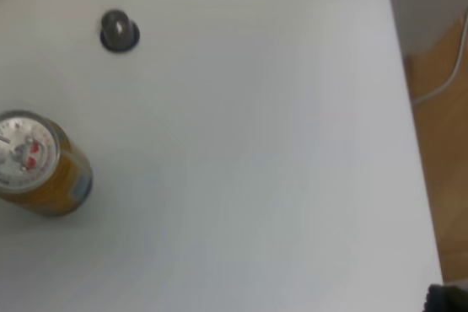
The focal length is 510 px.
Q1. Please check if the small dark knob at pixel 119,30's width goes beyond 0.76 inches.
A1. yes

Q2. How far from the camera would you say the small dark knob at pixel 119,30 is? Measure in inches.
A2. 17.6 inches

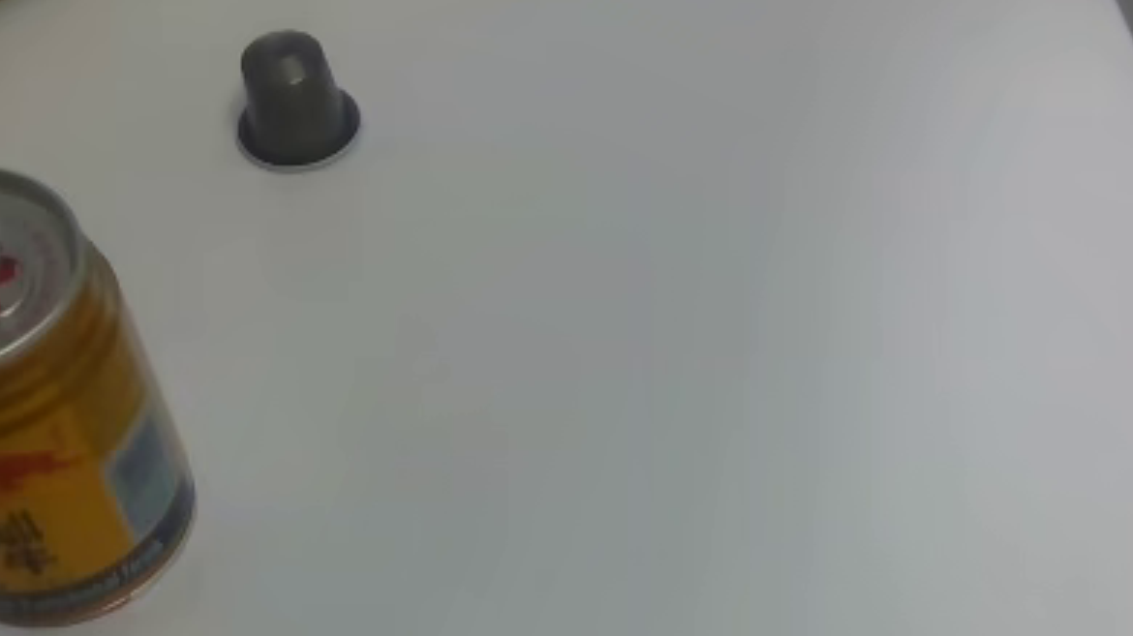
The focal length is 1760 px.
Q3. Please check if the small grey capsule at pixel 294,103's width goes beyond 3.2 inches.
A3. no

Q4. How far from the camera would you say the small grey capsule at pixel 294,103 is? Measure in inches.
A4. 20.0 inches

